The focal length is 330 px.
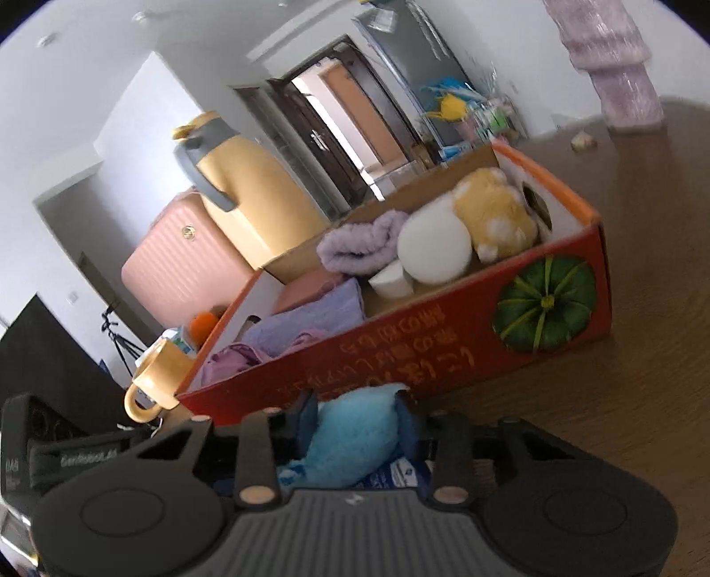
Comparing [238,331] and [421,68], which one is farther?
[421,68]

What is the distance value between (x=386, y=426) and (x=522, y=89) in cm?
175.0

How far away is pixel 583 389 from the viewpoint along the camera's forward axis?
13.4cm

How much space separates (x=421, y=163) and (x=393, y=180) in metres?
0.481

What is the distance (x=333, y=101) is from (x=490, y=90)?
10.117 ft

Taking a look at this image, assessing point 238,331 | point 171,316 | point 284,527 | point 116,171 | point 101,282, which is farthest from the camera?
point 101,282

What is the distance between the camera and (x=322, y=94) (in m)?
3.952

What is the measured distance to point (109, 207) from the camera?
2.818 meters

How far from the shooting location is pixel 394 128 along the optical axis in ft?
12.843

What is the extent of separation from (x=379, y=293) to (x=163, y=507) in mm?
272

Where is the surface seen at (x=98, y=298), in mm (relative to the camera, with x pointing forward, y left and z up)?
(2224, 2246, 196)

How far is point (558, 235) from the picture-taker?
17.9cm

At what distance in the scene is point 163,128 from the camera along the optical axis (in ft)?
7.345

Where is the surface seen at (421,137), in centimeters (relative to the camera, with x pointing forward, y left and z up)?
(372.4, -83.1, 234.7)

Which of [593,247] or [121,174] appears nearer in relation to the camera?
[593,247]

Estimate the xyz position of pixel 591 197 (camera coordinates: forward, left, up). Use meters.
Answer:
(0.235, -0.219, 0.115)

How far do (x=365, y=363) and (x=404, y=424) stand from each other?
0.230ft

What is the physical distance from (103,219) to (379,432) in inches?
169.13

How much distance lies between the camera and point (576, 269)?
0.122m

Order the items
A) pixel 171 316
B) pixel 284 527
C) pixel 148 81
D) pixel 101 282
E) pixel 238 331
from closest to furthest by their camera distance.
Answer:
pixel 284 527 → pixel 238 331 → pixel 171 316 → pixel 148 81 → pixel 101 282

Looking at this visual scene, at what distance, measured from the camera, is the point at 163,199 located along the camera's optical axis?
8.901 ft

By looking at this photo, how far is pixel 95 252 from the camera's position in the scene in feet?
10.624

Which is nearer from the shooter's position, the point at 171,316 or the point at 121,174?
the point at 171,316
